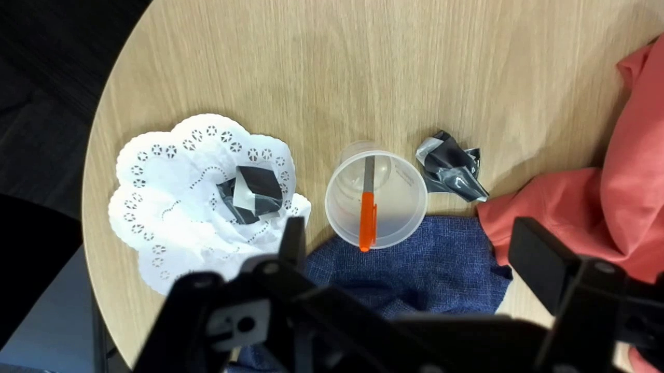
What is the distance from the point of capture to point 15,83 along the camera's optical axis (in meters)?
1.095

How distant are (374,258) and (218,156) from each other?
22.3 cm

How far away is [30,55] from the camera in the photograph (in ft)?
3.518

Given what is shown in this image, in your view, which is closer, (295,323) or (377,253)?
(295,323)

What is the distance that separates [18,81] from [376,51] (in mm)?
1190

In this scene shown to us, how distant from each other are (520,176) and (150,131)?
0.428 m

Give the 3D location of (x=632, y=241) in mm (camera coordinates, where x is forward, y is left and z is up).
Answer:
(385, -300, -54)

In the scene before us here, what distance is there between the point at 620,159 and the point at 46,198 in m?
1.465

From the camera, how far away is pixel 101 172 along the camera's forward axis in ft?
1.415

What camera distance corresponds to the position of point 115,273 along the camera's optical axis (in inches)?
18.65

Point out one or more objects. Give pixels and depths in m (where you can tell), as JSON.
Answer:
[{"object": "round pale wooden counter", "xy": [332, 77], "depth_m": 0.406}, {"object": "bunched-up dark blue cloth", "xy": [399, 248]}, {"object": "shiny black crumpled scrap", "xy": [448, 166], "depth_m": 0.423}, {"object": "wavy-edged white paper doily", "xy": [156, 207], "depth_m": 0.435}, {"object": "round clear plastic cup", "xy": [402, 202]}]

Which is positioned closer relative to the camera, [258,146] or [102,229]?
[258,146]

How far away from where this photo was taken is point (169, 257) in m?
0.458

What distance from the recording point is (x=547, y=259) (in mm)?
131

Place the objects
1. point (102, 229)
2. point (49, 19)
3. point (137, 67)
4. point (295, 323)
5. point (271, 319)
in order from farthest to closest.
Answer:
point (49, 19) → point (102, 229) → point (137, 67) → point (271, 319) → point (295, 323)

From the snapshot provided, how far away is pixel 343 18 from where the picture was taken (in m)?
0.388

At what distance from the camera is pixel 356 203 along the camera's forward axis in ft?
1.335

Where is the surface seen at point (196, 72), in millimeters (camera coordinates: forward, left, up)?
(401, 145, 121)
